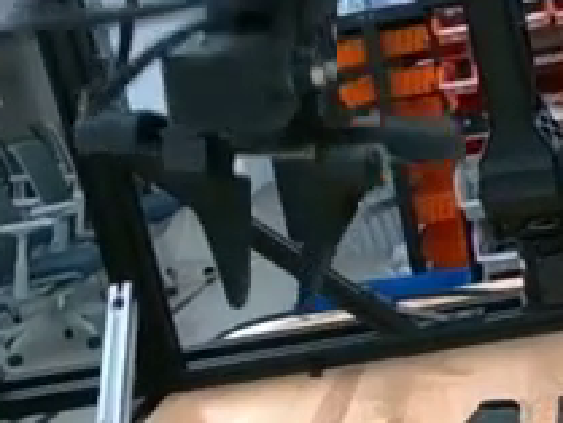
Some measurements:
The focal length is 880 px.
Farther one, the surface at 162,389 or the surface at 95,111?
The surface at 162,389

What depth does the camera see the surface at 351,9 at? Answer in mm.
3075 mm

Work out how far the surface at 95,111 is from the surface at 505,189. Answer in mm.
358 mm

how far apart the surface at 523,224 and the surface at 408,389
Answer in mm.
170 mm

